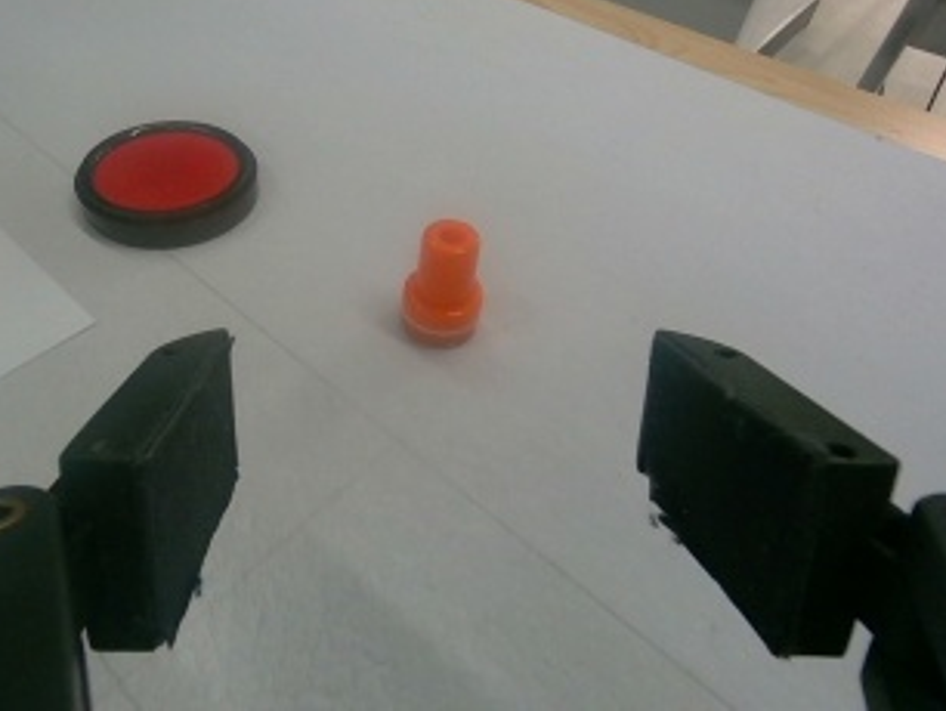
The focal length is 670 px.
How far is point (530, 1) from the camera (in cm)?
46.8
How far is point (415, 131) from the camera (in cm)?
31.2
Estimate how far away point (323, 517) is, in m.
0.179
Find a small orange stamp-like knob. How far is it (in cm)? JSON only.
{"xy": [440, 292], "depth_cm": 20.7}
